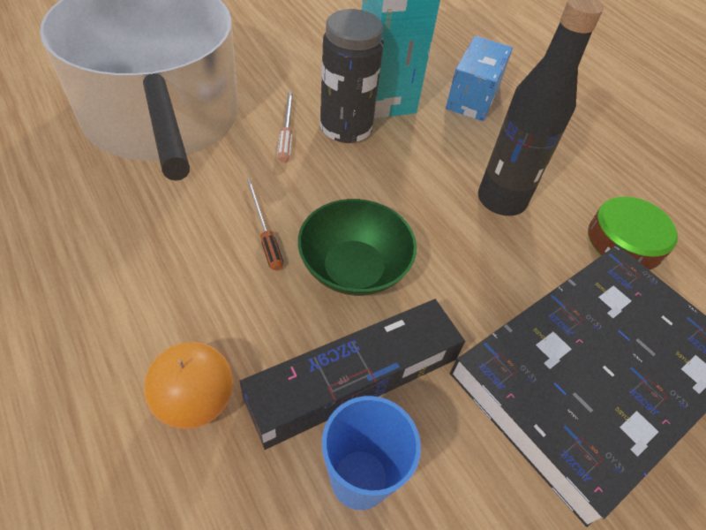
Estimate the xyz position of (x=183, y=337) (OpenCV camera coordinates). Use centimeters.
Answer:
(-15.6, 6.7, 49.0)

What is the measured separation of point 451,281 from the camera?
21.76 inches

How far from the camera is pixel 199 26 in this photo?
683 mm

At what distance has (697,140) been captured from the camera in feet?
2.39

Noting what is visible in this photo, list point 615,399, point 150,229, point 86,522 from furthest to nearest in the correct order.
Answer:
1. point 150,229
2. point 615,399
3. point 86,522

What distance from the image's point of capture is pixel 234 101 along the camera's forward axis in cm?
65.9

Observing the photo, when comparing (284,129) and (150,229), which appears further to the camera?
(284,129)

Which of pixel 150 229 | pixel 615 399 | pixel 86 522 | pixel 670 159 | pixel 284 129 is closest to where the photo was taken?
pixel 86 522

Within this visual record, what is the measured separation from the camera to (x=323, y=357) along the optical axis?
1.470 feet

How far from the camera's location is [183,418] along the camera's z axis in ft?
1.32

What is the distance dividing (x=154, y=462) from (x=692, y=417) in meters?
0.44

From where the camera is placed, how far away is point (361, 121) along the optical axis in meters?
0.64

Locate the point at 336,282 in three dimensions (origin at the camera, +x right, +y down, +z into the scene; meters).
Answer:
(-0.016, 0.017, 0.535)

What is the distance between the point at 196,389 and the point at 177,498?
0.09m

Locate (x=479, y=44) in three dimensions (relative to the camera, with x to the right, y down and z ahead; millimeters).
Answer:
(169, -295, 716)

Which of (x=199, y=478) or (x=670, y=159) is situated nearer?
(x=199, y=478)

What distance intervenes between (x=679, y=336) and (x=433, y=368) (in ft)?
0.76

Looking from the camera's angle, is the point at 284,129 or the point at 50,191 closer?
the point at 50,191

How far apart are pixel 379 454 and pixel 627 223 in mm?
366

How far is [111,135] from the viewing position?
1.962 ft

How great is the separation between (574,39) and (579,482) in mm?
363

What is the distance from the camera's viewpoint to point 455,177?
0.65 meters

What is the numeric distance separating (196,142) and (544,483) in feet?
1.66
